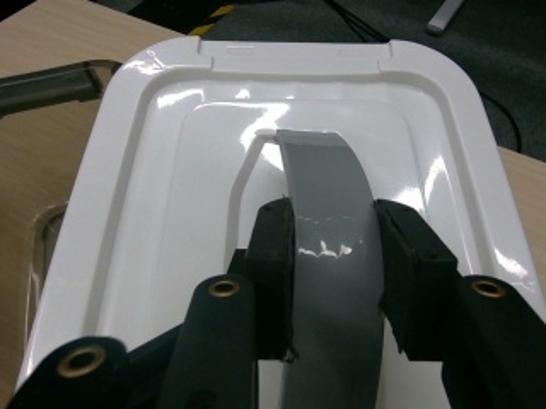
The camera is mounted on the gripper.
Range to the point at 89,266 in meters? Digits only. 0.132
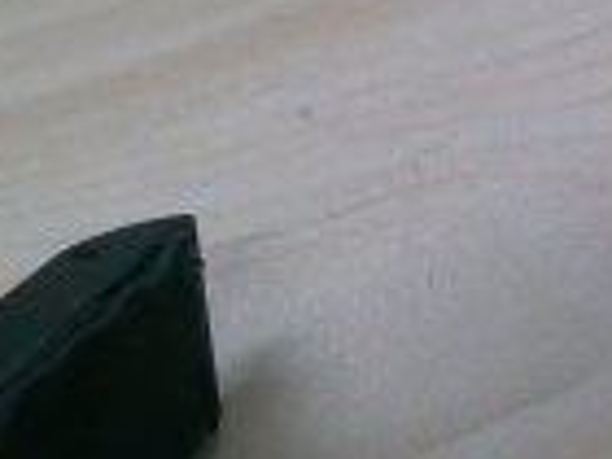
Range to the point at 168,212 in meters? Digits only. 0.120
